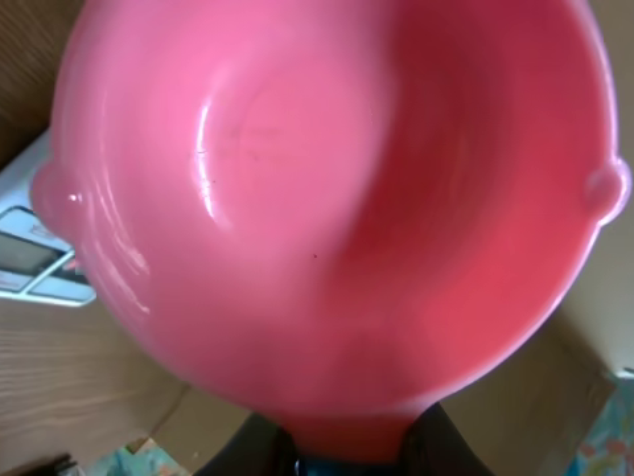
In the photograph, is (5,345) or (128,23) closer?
(128,23)

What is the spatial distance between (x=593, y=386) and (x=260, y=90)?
3.513 ft

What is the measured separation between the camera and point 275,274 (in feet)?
0.290

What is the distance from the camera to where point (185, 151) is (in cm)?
8.4

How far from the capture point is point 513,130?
0.277ft

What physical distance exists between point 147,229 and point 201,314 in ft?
0.059

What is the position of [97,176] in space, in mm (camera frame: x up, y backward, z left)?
(10, -74, 36)

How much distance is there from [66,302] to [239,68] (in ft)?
1.030

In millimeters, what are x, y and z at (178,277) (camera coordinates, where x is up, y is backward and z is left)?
(-7, -81, 25)

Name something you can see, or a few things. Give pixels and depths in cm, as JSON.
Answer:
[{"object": "scale", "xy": [7, 251], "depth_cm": 24.6}, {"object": "scoop", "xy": [338, 198], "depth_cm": 8.9}]

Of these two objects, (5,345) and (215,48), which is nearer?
(215,48)

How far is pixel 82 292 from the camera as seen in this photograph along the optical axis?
33.9 cm

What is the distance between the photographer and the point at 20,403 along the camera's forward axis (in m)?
0.422

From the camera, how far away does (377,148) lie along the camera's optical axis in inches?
3.41

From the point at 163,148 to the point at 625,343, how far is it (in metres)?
0.933

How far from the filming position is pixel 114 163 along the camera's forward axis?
7.6cm

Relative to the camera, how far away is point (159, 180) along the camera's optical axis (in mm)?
82
